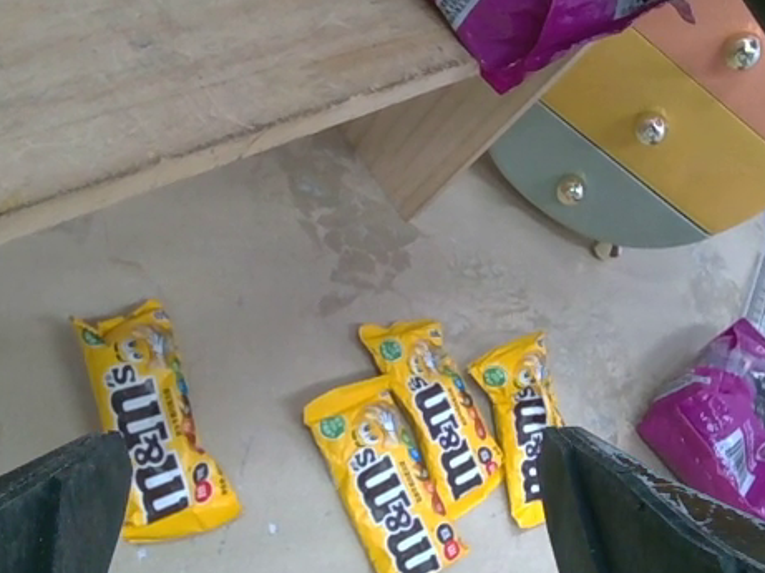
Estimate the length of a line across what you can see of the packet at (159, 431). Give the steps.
Real span ≈ 12.0 cm
Endpoints: (129, 312), (185, 534)
Span in pixels = √((185 − 129)² + (534 − 312)²) = 229 px
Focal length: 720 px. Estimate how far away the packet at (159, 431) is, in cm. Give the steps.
Depth = focal length × real span ÷ span in pixels = 720 × 12.0 ÷ 229 = 37.7 cm
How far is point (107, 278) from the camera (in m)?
0.404
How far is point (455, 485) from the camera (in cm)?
44.3
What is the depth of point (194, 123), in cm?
20.7
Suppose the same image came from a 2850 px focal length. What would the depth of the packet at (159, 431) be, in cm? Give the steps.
Depth = focal length × real span ÷ span in pixels = 2850 × 12.0 ÷ 229 = 149.3 cm
